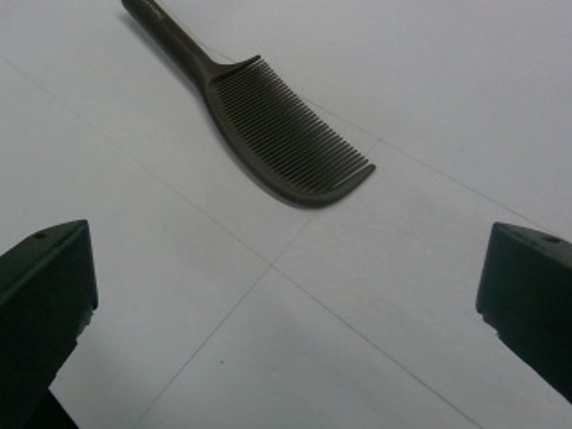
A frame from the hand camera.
Operator: What distance separates pixel (11, 167) from the camera? [mm]
Robot: 222
Operator: Between the comb at (274, 134) and pixel (397, 261), which is further from where the shot was taken?
Robot: comb at (274, 134)
Operator: Which of pixel (206, 349) or pixel (438, 199) is the shorter distance from the camera?
Robot: pixel (206, 349)
Operator: Of the two, pixel (63, 335) and pixel (347, 276), which is closest to the camera?
Robot: pixel (63, 335)
Operator: Guess how far pixel (100, 193) is from the lens. [mm]
Robot: 211
